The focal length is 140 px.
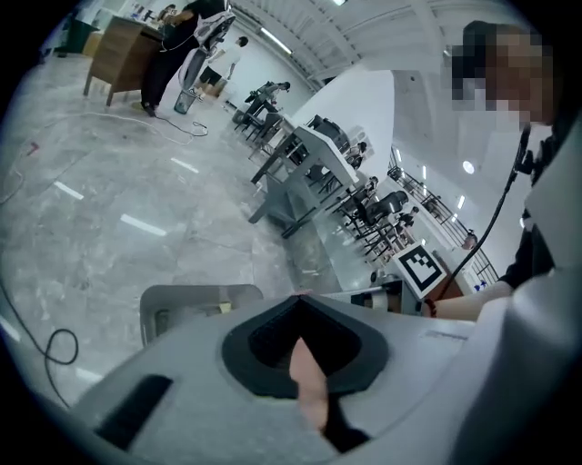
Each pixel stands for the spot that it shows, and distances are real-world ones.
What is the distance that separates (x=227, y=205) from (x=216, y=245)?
365mm

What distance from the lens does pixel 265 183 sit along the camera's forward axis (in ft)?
5.414

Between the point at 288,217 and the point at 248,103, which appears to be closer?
the point at 288,217

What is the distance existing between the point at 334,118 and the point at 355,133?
2.538 feet

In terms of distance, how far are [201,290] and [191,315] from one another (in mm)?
199

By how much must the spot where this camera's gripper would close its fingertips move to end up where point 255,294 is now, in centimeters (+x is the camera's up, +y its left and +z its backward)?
(-19.0, 15.3, -34.3)

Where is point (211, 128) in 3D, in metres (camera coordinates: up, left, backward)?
(1.395, 1.183, -1.507)

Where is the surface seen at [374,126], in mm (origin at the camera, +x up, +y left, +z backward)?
(2777, -2170, -2968)

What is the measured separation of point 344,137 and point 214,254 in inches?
100.84

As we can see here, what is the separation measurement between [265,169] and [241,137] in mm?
1515

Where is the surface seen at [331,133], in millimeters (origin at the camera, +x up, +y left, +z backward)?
(1610, -621, -2059)

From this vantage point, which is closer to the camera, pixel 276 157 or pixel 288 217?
pixel 288 217

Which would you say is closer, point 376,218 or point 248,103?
point 376,218

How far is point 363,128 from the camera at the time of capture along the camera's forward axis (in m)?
2.955

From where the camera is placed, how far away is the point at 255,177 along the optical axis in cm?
139.9

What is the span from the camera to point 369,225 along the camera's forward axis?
88.93 inches

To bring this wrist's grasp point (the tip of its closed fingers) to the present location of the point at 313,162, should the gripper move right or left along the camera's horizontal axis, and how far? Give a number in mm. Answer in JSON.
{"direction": "right", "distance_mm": 98}

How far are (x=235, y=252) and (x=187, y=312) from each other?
0.409 m

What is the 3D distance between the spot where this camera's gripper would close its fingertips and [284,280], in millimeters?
852

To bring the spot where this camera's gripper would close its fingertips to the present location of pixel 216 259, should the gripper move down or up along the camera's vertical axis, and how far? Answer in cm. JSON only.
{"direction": "down", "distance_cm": 11.2}

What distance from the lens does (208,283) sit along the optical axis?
0.534m

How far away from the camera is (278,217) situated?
3.401 feet

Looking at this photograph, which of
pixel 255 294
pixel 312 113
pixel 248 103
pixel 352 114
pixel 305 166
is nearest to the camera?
pixel 255 294

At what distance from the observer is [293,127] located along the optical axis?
1587mm

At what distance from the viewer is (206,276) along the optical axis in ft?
1.797

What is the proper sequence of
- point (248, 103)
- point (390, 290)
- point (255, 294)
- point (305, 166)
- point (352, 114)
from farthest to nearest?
point (248, 103), point (352, 114), point (305, 166), point (255, 294), point (390, 290)

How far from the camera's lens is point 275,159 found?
1.300 meters
